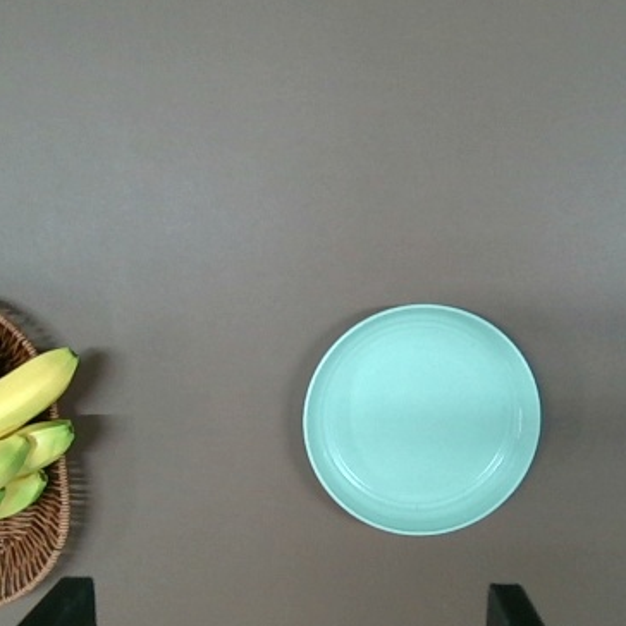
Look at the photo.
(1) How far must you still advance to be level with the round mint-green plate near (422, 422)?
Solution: Looks like 41.3 centimeters.
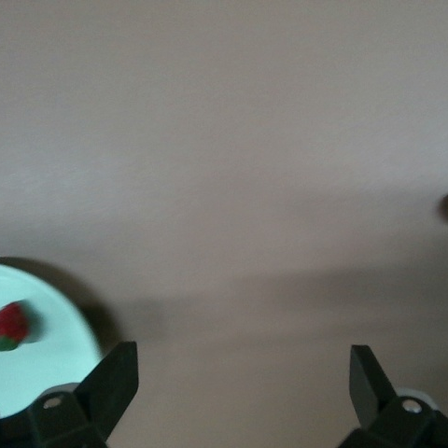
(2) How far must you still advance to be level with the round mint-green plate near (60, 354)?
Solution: Looks like 13.5 centimeters.
